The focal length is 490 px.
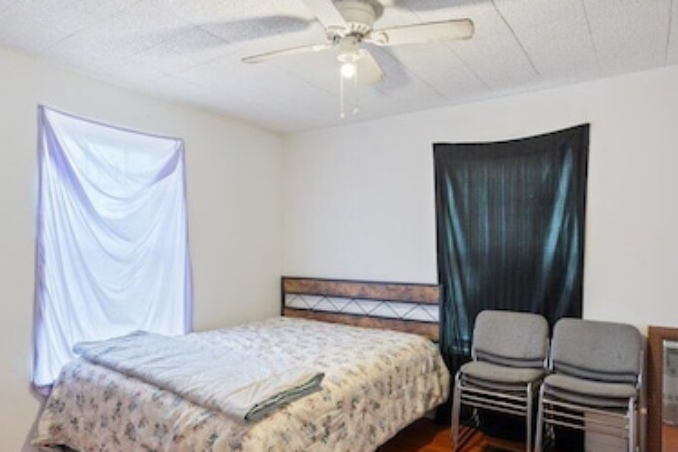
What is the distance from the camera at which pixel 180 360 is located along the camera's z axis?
2644mm

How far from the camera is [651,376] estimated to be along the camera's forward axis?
3.17 meters

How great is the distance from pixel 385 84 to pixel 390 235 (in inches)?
51.5

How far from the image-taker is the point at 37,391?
2.79m

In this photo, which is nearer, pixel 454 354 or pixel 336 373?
pixel 336 373

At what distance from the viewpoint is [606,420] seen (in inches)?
122

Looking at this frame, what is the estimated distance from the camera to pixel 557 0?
237cm

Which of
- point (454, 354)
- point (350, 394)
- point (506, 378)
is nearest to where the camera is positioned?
point (350, 394)

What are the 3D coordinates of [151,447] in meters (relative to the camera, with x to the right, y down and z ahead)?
(-0.92, 1.08, 2.26)

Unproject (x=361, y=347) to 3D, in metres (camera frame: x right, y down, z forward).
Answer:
(0.14, 0.82, 3.24)

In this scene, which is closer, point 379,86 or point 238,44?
point 238,44

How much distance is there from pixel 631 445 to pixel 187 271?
3.07 meters

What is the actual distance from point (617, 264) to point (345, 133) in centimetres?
237

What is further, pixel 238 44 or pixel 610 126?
pixel 610 126

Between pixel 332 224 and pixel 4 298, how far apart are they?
8.73ft

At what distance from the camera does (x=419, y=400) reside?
3.32 meters

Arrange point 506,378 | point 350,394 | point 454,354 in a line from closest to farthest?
point 350,394
point 506,378
point 454,354

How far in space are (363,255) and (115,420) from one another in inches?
96.8

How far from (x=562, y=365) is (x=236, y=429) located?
7.52 ft

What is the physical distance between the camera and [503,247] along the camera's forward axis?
3669 millimetres

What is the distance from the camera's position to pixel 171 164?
12.0ft

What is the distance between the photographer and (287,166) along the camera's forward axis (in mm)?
4855

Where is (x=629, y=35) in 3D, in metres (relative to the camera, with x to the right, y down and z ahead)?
(1.52, -0.99, 2.76)
